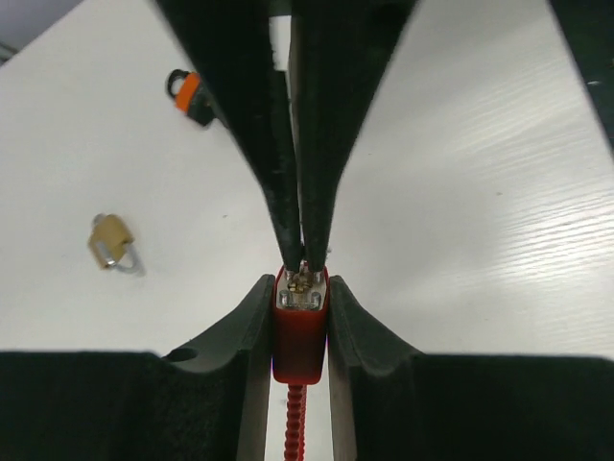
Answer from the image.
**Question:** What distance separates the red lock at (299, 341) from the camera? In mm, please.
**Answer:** 120

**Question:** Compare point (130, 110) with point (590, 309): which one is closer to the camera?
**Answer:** point (590, 309)

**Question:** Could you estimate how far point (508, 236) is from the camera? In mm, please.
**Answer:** 251

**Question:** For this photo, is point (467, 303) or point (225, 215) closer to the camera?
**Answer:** point (467, 303)

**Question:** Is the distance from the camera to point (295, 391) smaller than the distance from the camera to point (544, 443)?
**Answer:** no

